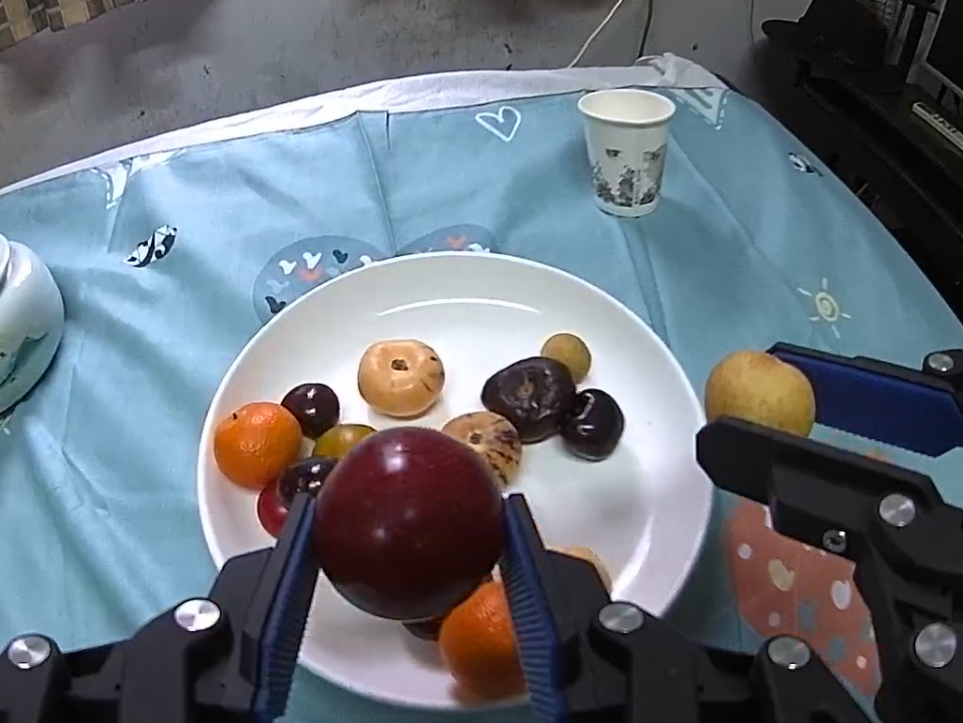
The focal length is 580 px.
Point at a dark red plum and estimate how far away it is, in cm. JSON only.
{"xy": [407, 521], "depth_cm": 9.9}
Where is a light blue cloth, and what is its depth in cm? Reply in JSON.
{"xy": [51, 517], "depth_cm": 28.0}
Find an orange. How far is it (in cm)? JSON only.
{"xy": [258, 442], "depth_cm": 26.0}
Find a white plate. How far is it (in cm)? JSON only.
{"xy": [651, 517], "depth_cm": 25.9}
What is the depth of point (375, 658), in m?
0.22
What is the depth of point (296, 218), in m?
0.42
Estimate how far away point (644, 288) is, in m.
0.36
